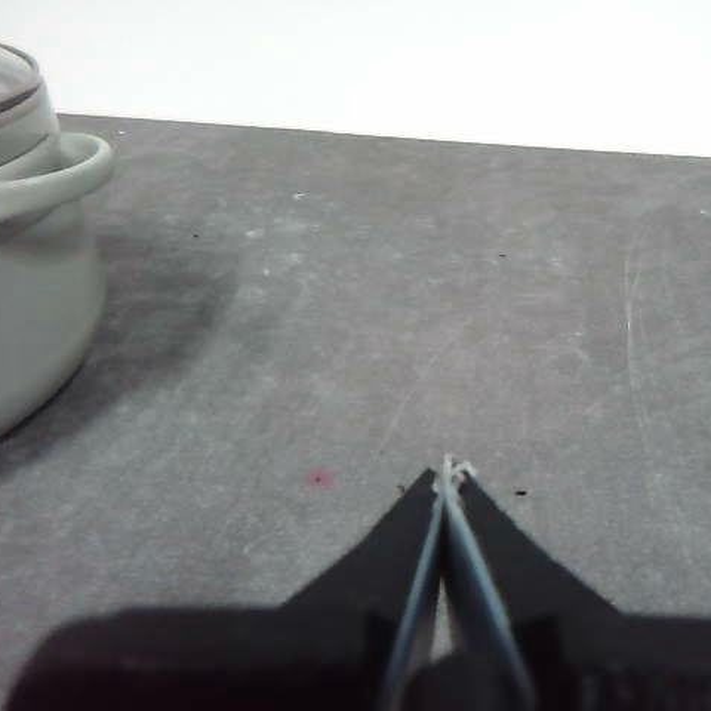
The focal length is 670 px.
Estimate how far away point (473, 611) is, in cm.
9.5
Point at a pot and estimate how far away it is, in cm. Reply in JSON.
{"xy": [17, 280], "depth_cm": 26.1}
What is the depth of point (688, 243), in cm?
53.2
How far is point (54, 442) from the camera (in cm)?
30.1
